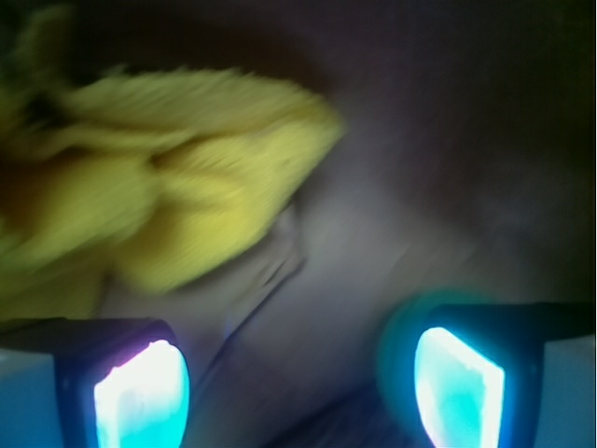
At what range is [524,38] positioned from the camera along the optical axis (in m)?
0.097

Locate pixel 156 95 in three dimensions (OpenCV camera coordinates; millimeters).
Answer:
(-29, -30, 68)

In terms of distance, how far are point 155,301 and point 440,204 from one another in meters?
0.100

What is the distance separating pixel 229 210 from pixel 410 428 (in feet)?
0.294

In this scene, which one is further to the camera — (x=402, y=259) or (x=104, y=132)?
(x=402, y=259)

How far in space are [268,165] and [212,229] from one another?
23mm

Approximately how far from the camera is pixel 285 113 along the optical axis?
0.246 feet

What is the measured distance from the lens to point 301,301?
10.0cm

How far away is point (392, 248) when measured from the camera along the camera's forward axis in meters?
0.098

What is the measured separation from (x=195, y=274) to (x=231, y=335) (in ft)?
0.090

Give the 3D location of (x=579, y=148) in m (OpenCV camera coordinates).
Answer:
(0.101, -0.027, 0.094)

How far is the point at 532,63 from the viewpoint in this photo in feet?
0.318

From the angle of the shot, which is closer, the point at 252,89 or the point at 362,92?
the point at 252,89

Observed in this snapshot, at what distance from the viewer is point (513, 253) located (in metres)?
0.095

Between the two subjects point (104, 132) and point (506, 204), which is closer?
point (104, 132)

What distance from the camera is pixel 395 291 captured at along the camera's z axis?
0.319ft

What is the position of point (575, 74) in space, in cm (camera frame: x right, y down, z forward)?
(10.4, -5.5, 9.6)

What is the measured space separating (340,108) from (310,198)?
0.101 ft

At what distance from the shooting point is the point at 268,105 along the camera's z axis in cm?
7.4

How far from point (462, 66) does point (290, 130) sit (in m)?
0.070

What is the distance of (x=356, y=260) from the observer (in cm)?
9.9
